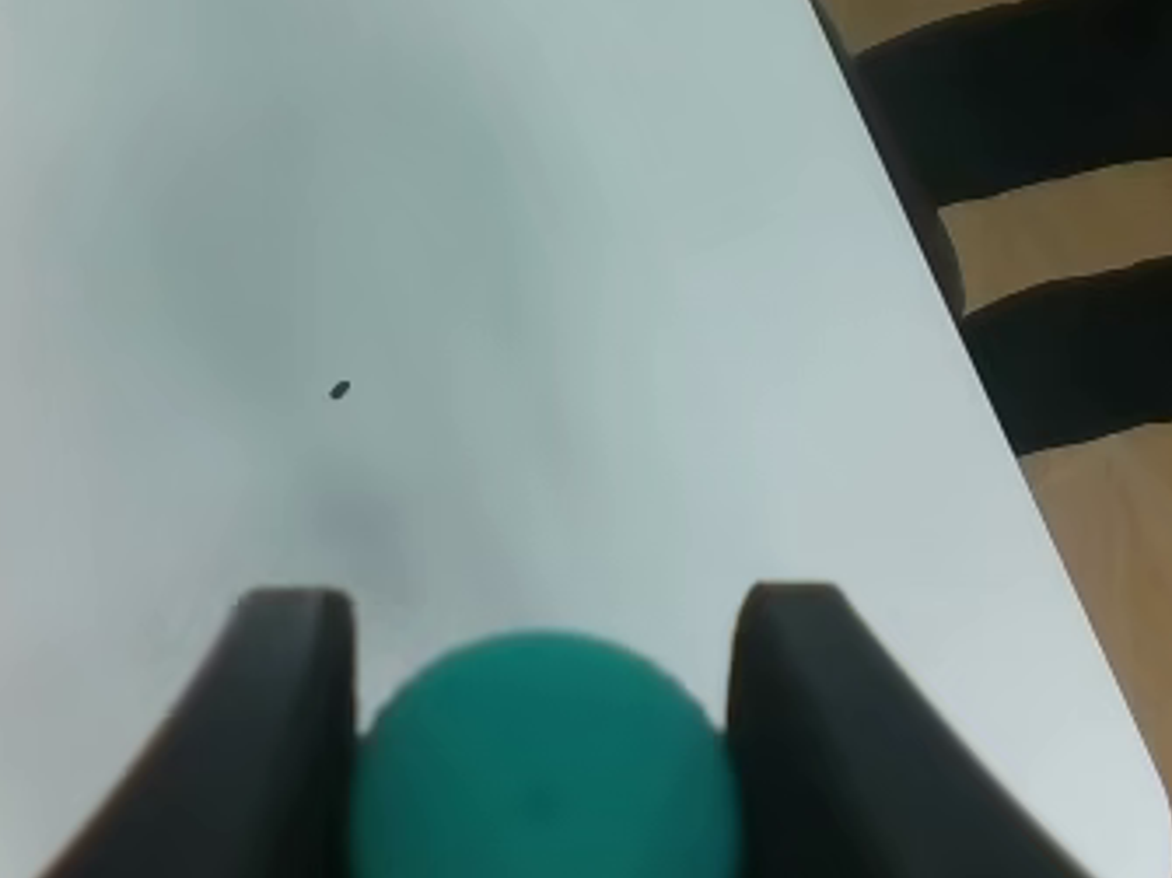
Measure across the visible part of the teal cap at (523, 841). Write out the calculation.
Physical size ≈ 2.0 cm
Endpoints: (351, 841), (739, 841)
Size in pixels = 739 − 351 = 388 px
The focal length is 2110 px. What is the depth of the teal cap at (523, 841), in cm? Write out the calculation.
Distance = focal length × physical size ÷ size in pixels = 2110 × 2.0 ÷ 388 = 10.9 cm
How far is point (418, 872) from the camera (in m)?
0.106
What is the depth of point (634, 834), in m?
0.107
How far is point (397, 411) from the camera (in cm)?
49.6
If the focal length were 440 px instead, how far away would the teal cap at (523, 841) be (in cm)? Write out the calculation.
Distance = focal length × physical size ÷ size in pixels = 440 × 2.0 ÷ 388 = 2.3 cm
